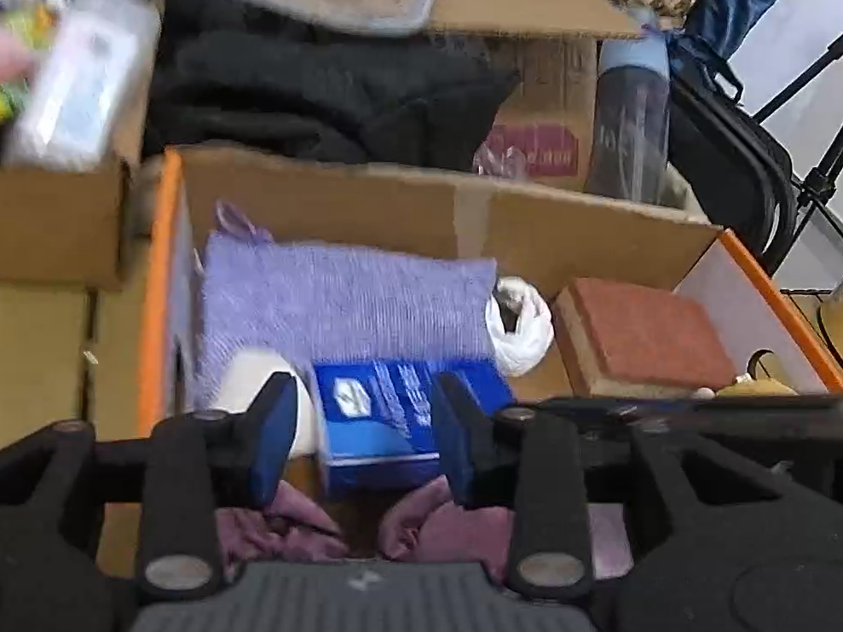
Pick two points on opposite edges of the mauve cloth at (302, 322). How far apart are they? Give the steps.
Real size ≈ 11.9 cm
Endpoints: (201, 318), (487, 330)
Size in pixels = √((487 - 201)² + (330 - 318)²) = 286 px
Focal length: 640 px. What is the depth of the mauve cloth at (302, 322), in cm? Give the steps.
Depth = focal length × real size / size in pixels = 640 × 11.9 / 286 = 26.6 cm
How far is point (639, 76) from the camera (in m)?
0.524
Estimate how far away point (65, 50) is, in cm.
23.5
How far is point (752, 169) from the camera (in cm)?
44.6
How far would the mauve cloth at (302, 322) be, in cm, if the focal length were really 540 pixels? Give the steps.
Depth = focal length × real size / size in pixels = 540 × 11.9 / 286 = 22.5 cm
